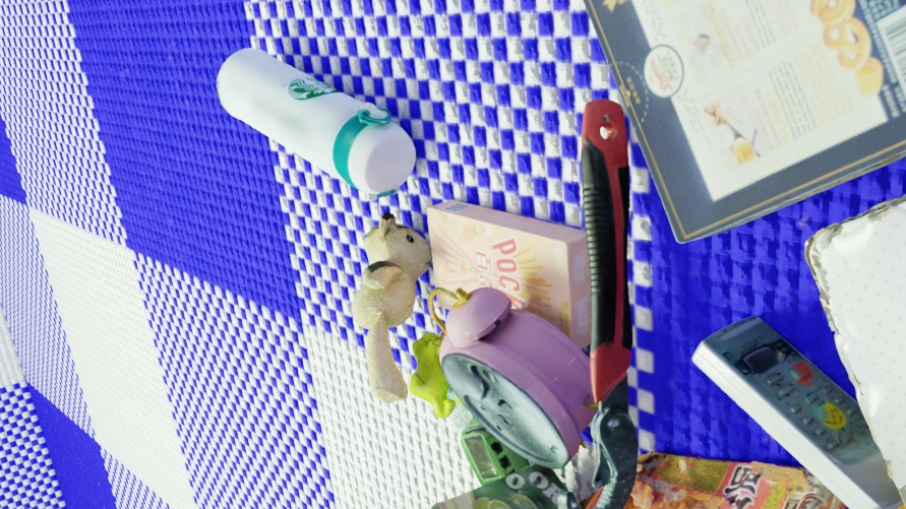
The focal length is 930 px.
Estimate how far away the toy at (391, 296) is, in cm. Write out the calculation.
Endpoints: (408, 226), (377, 398)
Actual span ~ 14.4 cm
Span in the image = sqrt((408 - 377)**2 + (398 - 226)**2) = 175 px
Distance from the camera = focal length * actual span / span in the image = 930 * 14.4 / 175 = 76.5 cm
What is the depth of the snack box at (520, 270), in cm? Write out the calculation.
Endpoints: (431, 254), (589, 290)
Actual span ~ 12.1 cm
Span in the image = sqrt((589 - 431)**2 + (290 - 254)**2) = 162 px
Distance from the camera = focal length * actual span / span in the image = 930 * 12.1 / 162 = 69.5 cm
